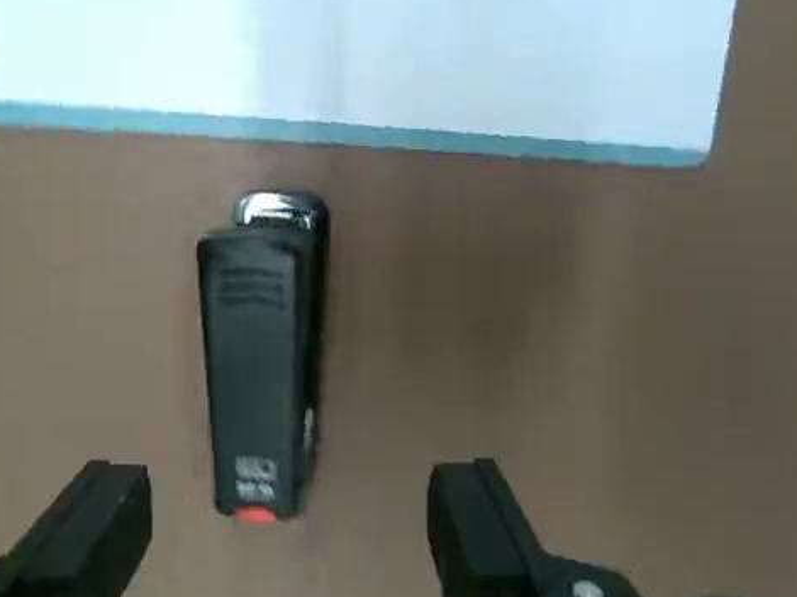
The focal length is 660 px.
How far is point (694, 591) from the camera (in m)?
0.308
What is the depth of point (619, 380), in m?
0.289
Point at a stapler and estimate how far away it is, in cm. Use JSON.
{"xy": [261, 358], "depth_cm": 21.4}
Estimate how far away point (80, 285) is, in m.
0.283
